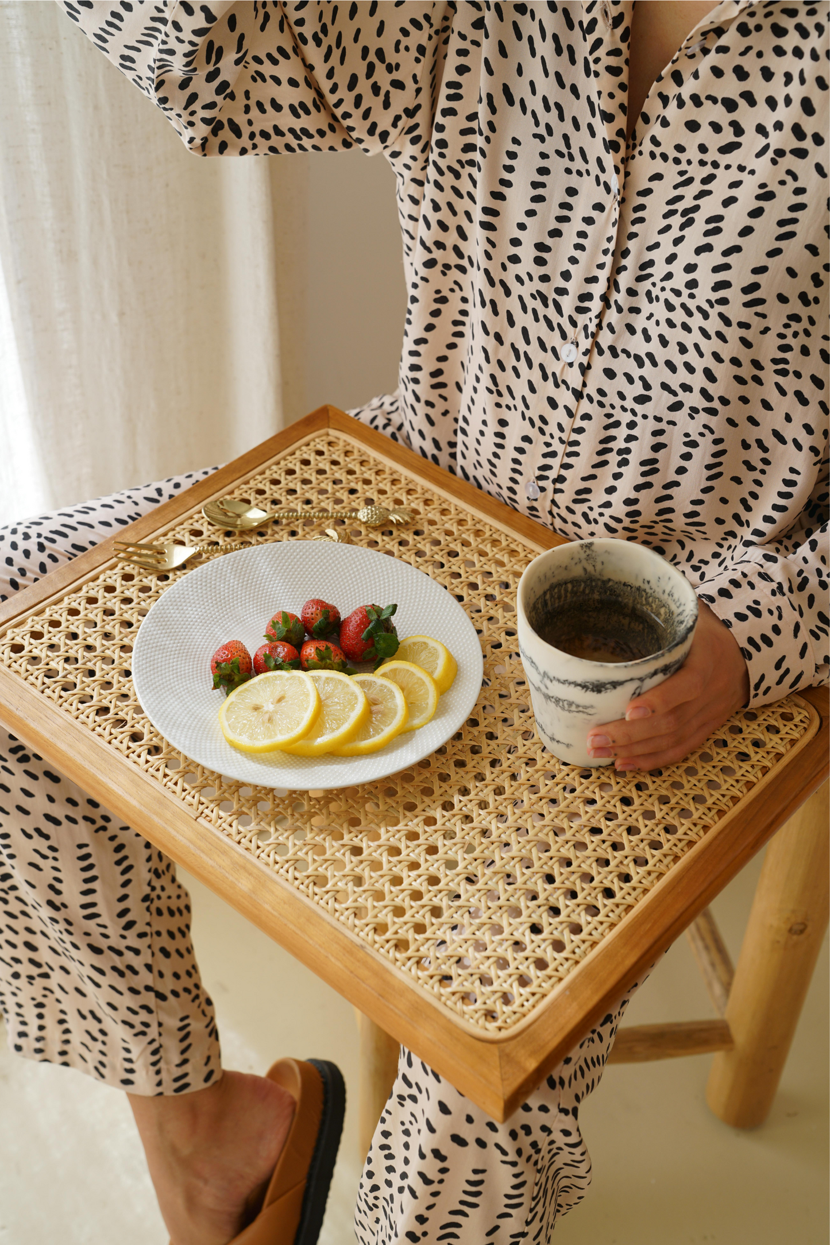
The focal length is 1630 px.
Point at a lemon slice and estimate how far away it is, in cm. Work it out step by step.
Position in the image: (270, 711)
Opposite edges: (222, 732), (316, 688)
Apparent size = sqrt((316 - 222)^2 + (732 - 688)^2) = 104 px
True size ≈ 5.9 cm
Distance from the camera = focal length * true size / apparent size = 1630 * 5.9 / 104 = 92.5 cm
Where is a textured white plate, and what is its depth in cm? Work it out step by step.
Position in the image: (247, 620)
Opposite edges: (135, 660), (478, 642)
Apparent size = sqrt((478 - 135)^2 + (660 - 642)^2) = 343 px
True size ≈ 20.8 cm
Distance from the camera = focal length * true size / apparent size = 1630 * 20.8 / 343 = 98.8 cm
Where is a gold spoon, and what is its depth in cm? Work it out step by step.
Position in the image: (259, 517)
Opposite edges: (202, 512), (411, 517)
Apparent size = sqrt((411 - 202)^2 + (517 - 512)^2) = 209 px
True size ≈ 13.6 cm
Distance from the camera = focal length * true size / apparent size = 1630 * 13.6 / 209 = 106.1 cm
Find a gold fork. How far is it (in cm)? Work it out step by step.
Position in the image: (165, 553)
Opposite edges: (116, 554), (249, 546)
Apparent size = sqrt((249 - 116)^2 + (554 - 546)^2) = 133 px
True size ≈ 8.4 cm
Distance from the camera = focal length * true size / apparent size = 1630 * 8.4 / 133 = 102.9 cm
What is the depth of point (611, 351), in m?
1.031
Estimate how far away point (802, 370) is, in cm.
98.6
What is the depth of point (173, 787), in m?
0.912
